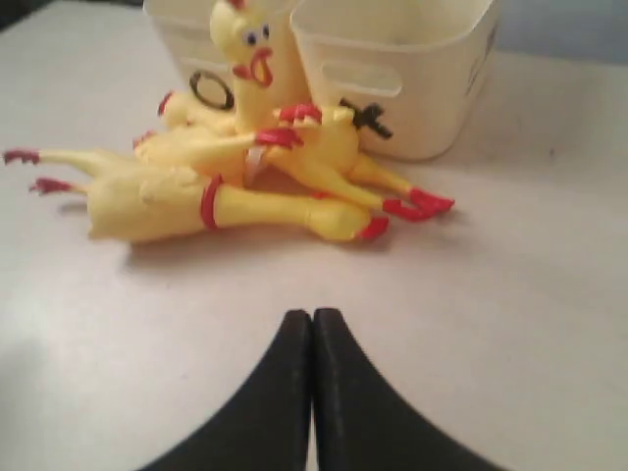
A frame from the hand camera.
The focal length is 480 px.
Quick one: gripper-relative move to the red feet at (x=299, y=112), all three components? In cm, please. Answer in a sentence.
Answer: The TCP reaches the red feet at (x=299, y=112) after a tool-frame translation of 0.7 centimeters to the left, 0.9 centimeters up and 32.6 centimeters forward.
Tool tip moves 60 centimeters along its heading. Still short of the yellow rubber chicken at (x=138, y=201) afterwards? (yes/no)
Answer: no
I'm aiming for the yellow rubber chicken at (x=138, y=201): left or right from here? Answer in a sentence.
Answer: With the gripper as reference, the yellow rubber chicken at (x=138, y=201) sits to the left.
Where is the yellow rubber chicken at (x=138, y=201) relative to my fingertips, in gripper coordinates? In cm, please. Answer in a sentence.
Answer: The gripper should go 14.7 centimeters to the left, 6.4 centimeters down and 30.0 centimeters forward.
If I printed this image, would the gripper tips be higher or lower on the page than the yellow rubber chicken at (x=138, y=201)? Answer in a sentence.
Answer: In the image, the gripper tips appear lower than the yellow rubber chicken at (x=138, y=201).
